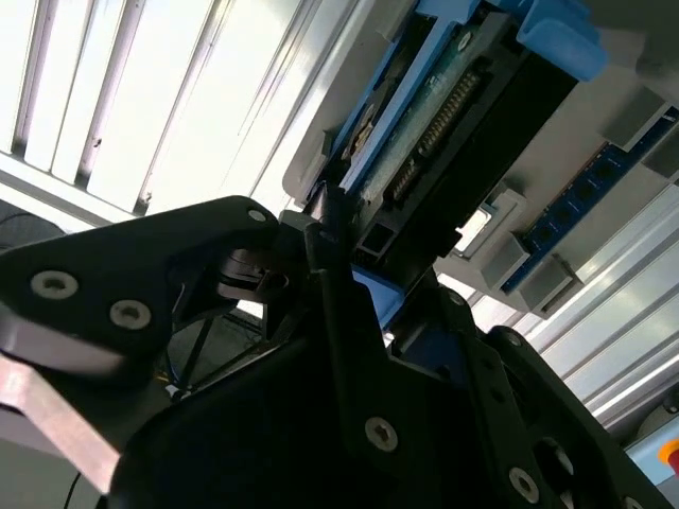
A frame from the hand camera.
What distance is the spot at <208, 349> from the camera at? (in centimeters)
Depth: 145.9 centimeters.

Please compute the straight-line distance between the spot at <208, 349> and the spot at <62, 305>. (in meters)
1.490 meters

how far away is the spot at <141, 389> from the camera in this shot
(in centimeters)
The depth is 6.7 centimeters.

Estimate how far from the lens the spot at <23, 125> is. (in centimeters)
25.8 centimeters from the camera.

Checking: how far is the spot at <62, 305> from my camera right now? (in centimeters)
Roughly 6.3 centimeters from the viewpoint.

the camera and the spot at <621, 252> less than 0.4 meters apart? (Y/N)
Y

